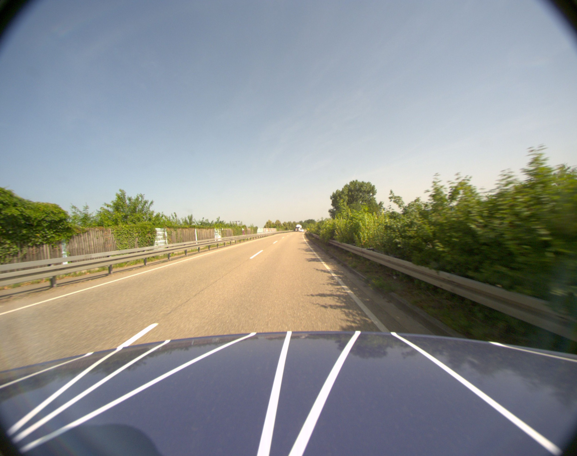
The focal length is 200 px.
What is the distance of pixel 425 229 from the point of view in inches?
179

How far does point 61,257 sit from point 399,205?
13.7 meters

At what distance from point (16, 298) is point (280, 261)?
29.0 feet

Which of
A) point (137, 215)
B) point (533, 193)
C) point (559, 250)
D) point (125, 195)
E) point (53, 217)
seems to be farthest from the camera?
point (137, 215)

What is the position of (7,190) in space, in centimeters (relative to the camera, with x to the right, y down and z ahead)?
(-1016, -141, 728)

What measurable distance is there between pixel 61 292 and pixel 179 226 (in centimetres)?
1260

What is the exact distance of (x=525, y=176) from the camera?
257 cm

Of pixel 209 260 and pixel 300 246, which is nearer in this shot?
pixel 209 260

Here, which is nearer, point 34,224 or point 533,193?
point 533,193

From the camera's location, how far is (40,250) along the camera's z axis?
325 inches

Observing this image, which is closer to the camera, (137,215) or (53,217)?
(53,217)

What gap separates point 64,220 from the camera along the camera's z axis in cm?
876

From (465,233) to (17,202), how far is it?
1304 centimetres

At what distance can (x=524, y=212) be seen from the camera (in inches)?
90.7

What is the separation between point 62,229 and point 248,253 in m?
9.21

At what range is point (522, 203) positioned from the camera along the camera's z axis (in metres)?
2.60

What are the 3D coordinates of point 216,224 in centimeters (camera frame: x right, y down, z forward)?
(-1058, -76, 2916)

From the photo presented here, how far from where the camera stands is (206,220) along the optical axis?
29262 mm

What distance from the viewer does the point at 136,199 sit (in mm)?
15324

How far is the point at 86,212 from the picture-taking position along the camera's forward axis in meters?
13.5

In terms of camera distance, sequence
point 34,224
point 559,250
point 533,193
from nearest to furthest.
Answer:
point 559,250 < point 533,193 < point 34,224

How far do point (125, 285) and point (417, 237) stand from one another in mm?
8681

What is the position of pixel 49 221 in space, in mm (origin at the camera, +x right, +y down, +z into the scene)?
(-9652, -348, 8161)
